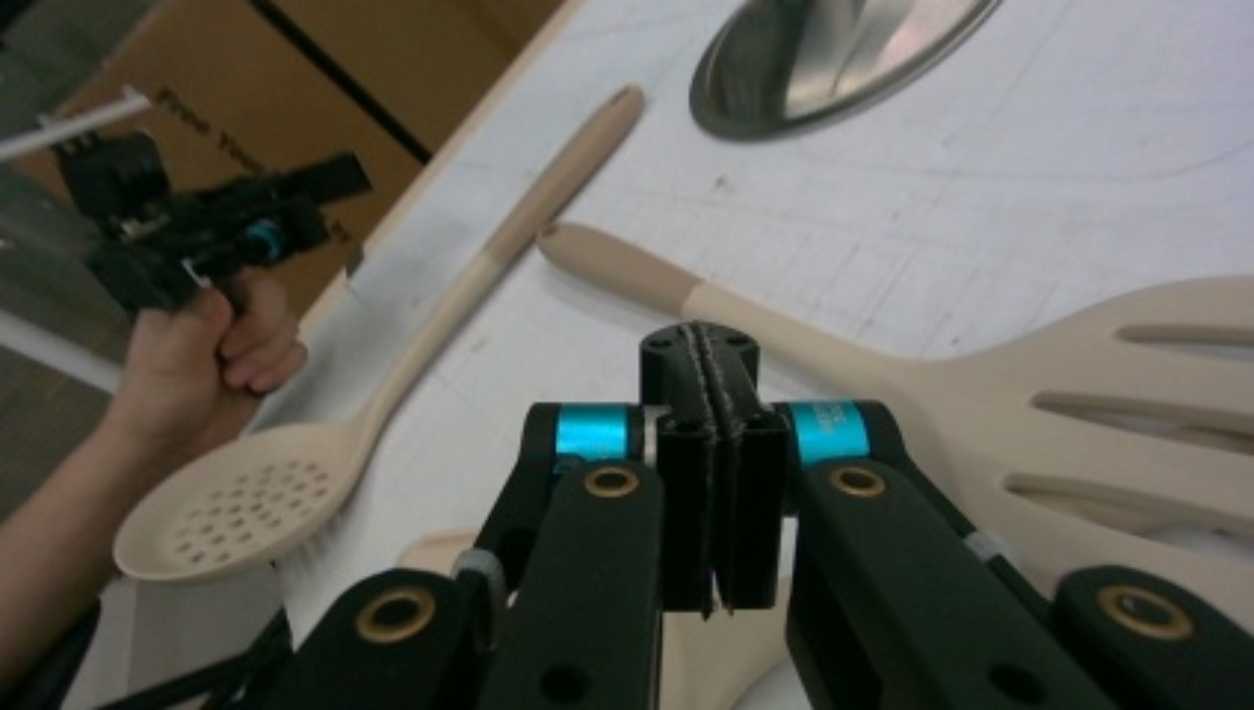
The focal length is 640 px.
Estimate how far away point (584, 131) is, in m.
0.33
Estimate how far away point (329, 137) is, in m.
1.74
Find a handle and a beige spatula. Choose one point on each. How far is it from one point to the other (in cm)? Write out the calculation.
Handle: pixel (590, 146), depth ≈ 32.8 cm
Beige spatula: pixel (1078, 430), depth ≈ 11.3 cm
Gap across the image ≈ 15.5 cm
Depth gap = 32.8 − 11.3 = 21.5 cm
Total distance = √(gap across the image² + depth gap²) = √(15.5² + 21.5²) = 26.5 cm
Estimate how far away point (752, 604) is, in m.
0.08
